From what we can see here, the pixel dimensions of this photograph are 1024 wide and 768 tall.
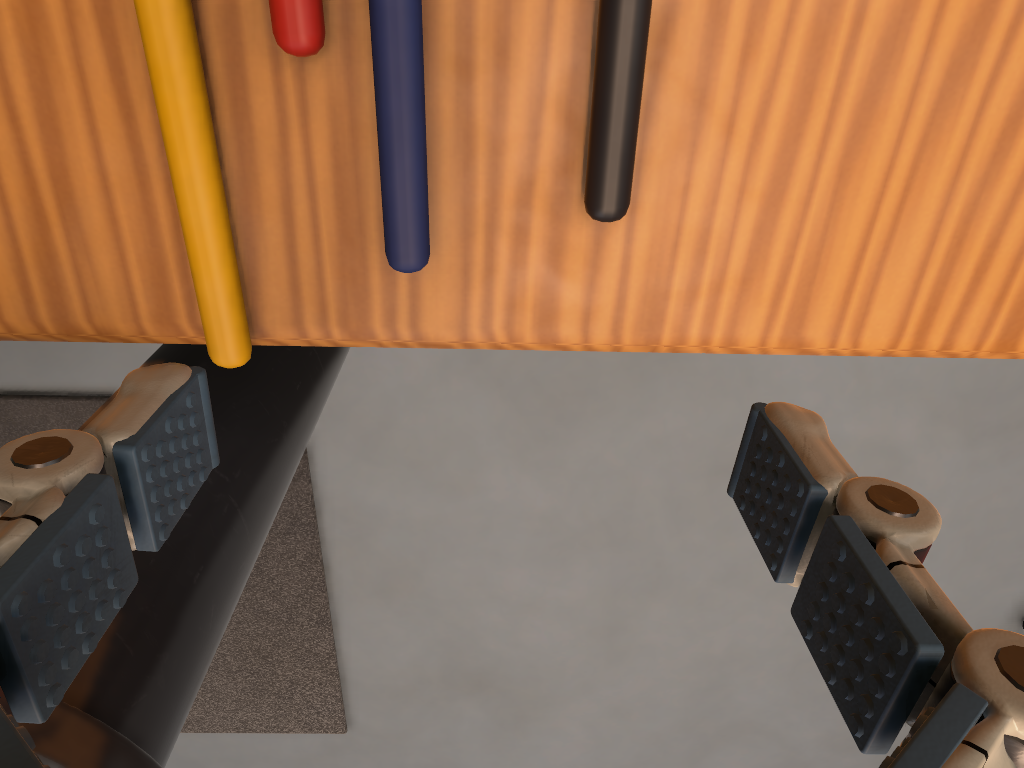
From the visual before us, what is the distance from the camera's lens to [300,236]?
25.0 centimetres

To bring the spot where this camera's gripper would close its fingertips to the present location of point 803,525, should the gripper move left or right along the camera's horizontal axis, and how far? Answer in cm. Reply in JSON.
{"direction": "right", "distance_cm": 5.6}

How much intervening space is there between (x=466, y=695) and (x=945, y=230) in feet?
5.031

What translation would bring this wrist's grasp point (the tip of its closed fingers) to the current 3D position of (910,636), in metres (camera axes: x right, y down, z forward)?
(0.057, 0.023, -0.053)

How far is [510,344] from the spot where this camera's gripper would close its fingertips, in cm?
13.8

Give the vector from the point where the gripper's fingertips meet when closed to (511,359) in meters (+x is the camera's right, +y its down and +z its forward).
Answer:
(0.005, -0.050, 1.000)

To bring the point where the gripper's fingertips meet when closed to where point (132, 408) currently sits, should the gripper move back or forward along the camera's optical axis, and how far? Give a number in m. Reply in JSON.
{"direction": "back", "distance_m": 0.025}

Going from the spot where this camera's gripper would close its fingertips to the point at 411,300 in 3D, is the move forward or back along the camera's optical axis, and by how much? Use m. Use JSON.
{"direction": "forward", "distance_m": 0.123}

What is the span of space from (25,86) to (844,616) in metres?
0.275

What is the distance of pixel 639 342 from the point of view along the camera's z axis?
0.274 meters

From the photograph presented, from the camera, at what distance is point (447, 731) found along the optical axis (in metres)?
1.618

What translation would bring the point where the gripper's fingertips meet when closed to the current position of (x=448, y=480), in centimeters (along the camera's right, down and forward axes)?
(-11.1, 16.8, 112.0)

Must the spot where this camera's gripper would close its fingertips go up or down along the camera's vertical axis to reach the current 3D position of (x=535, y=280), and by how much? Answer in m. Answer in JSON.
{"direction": "up", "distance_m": 0.048}

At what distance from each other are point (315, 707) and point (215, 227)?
61.42 inches

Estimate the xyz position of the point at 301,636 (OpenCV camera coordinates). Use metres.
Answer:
(-0.439, 0.527, 1.429)

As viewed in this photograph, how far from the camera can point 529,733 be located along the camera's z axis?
1625mm

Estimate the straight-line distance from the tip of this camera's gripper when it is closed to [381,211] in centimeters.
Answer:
13.4

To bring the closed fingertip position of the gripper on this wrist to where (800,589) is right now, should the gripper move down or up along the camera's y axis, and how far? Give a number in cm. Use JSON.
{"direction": "down", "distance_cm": 2.5}

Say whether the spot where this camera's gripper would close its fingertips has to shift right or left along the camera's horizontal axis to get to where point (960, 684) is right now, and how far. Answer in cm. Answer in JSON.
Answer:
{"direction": "right", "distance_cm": 5.9}

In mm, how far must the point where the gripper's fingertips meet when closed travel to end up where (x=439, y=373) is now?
1018
